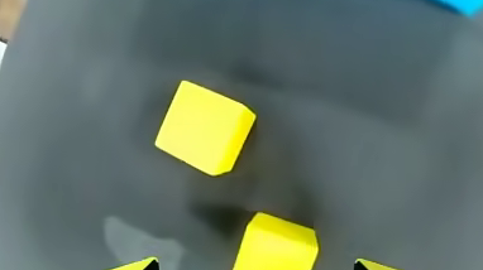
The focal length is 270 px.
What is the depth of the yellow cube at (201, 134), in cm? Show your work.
Physical size ~ 3.0 cm
Edge pixels: (188, 163), (220, 95)
Size in the image = sqrt((220 - 188)**2 + (163 - 95)**2) = 75 px
Distance = focal length * physical size / size in the image = 270 * 3.0 / 75 = 10.8 cm
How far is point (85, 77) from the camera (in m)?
0.148
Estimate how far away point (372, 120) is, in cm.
12.2
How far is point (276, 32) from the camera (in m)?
0.129
